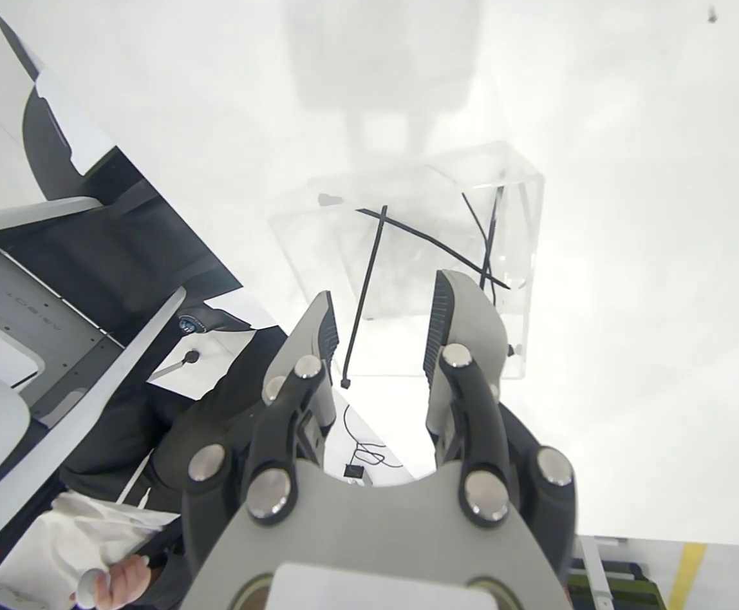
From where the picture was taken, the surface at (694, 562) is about 175.4 cm away.
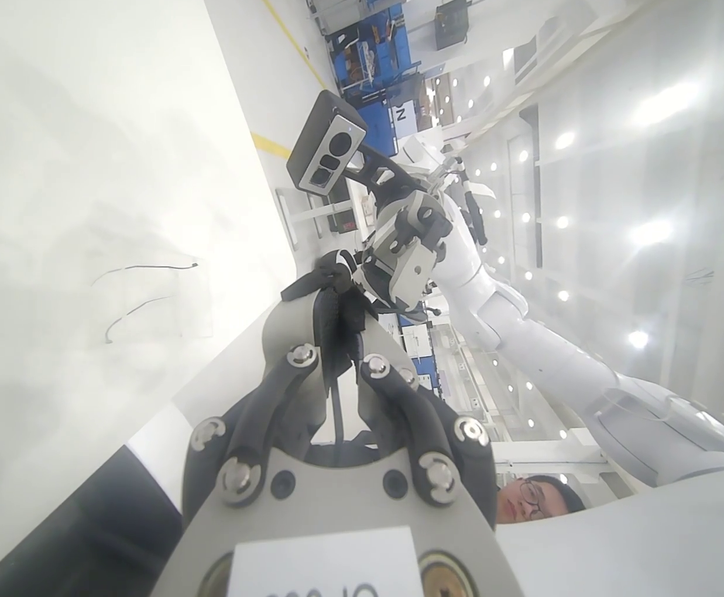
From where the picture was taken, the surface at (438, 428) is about 7.2 cm away.
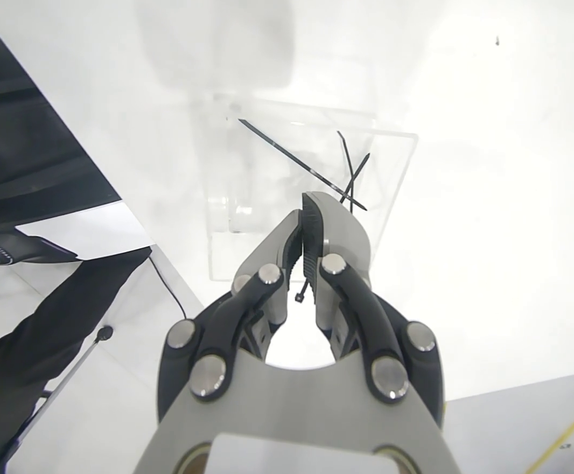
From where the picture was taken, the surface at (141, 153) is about 13.9 cm away.
